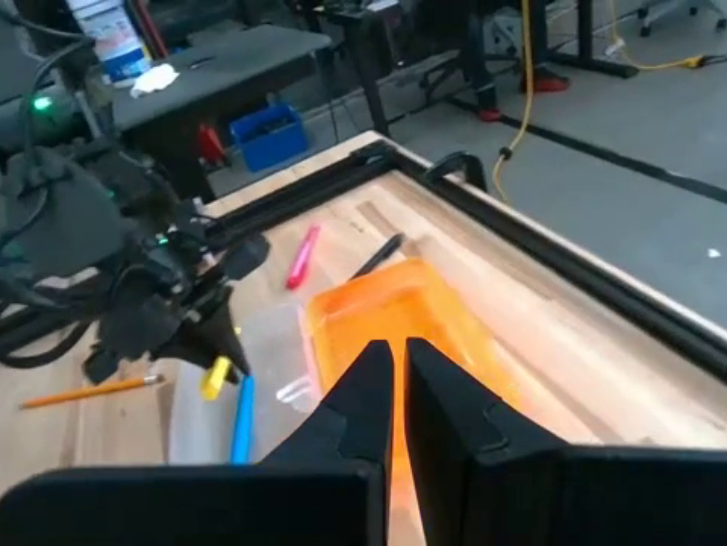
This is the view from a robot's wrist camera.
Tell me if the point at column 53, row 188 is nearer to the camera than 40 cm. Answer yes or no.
Yes
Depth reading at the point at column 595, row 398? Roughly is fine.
37 cm
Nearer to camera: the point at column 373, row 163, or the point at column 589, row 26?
The point at column 373, row 163
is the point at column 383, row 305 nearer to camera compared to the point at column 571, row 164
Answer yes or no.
Yes
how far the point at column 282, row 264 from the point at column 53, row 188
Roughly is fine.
36 cm
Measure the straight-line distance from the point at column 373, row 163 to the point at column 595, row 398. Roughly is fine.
50 cm
